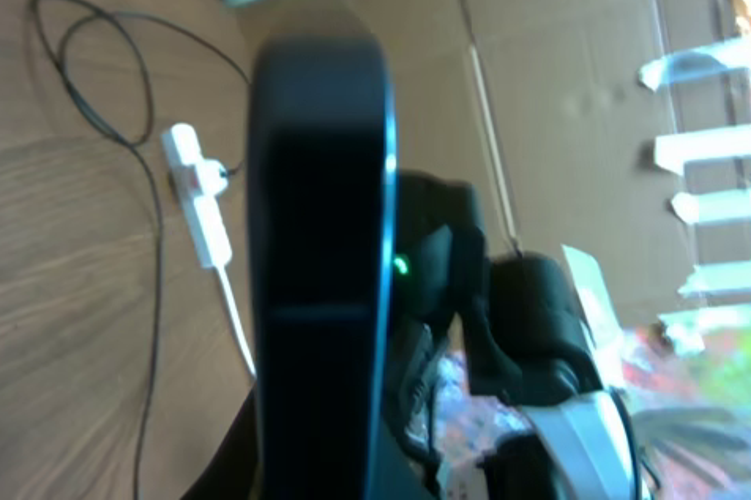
**Question:** How much up or down, in tool terms, separates the jaws' aim from the phone located at (321, 232)?
A) 4.9 cm down
B) 4.9 cm up
**Answer:** B

